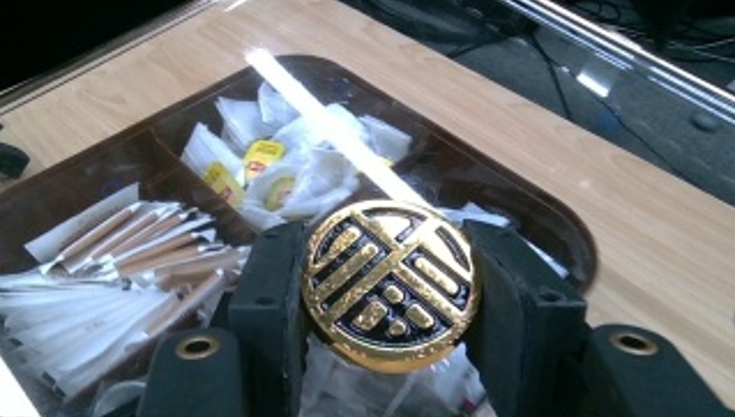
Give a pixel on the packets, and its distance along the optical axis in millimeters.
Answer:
(104, 282), 249 millimeters

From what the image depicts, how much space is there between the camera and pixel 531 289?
0.08 m

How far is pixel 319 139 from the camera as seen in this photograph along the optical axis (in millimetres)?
310

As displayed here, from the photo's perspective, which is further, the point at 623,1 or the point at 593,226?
the point at 623,1

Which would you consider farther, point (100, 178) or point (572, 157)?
point (572, 157)

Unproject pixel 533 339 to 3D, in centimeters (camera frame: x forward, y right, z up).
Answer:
(7.3, 2.4, -1.9)

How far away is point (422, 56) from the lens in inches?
18.57

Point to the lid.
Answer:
(565, 35)

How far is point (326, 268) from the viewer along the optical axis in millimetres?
92

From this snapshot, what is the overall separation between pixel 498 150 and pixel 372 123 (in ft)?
0.38

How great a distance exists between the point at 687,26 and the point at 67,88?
6.464 feet

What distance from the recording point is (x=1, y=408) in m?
0.25

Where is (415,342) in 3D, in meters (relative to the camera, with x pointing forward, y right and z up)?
(0.084, 0.008, -0.023)

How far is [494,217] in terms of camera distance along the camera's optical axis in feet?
0.95

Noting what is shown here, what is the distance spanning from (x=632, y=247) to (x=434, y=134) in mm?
154

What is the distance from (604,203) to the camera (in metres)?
0.36

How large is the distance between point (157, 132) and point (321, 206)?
11.8 cm

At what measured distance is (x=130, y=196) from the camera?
28.9 cm

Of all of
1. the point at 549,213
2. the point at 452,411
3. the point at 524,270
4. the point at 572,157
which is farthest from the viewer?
the point at 572,157
